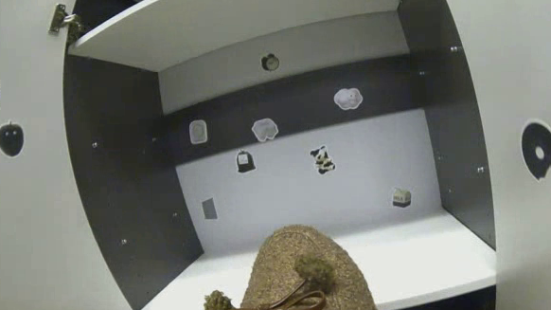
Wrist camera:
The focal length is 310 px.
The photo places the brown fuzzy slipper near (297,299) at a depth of 5.7 inches.
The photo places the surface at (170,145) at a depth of 24.8 inches.
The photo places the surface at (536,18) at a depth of 4.5 inches.
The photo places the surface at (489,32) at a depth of 7.0 inches.
